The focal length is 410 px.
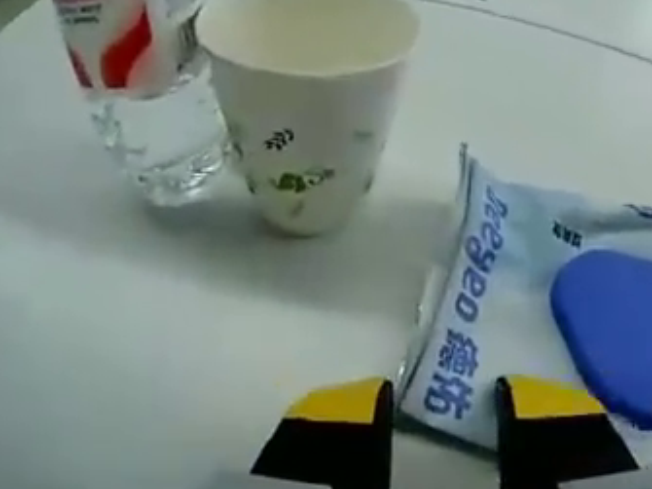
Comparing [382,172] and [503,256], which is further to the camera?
[382,172]

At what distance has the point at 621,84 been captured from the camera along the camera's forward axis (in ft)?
0.77

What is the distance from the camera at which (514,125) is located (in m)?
0.20

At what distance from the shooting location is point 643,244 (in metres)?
0.14

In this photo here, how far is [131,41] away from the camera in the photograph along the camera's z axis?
105mm

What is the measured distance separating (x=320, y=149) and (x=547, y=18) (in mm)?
312

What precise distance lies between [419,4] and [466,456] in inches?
12.50

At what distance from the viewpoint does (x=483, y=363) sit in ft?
0.40

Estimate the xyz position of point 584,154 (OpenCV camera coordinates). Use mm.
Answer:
(142, -49, 191)

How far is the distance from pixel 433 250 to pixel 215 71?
0.348ft

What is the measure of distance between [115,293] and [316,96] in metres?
0.12

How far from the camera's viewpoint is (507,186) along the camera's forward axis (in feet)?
0.51

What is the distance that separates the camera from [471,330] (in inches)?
5.02

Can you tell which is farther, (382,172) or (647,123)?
(647,123)

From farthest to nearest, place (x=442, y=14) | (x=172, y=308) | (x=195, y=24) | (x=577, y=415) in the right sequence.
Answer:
(x=442, y=14) → (x=172, y=308) → (x=195, y=24) → (x=577, y=415)

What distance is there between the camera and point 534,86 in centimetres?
22.6

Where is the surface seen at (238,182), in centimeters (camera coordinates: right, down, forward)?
(-4.1, -2.7, 18.3)

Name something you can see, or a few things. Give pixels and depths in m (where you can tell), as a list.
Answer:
- paper cup [306,98]: 0.101 m
- white table [65,320]
- clear water bottle [141,28]
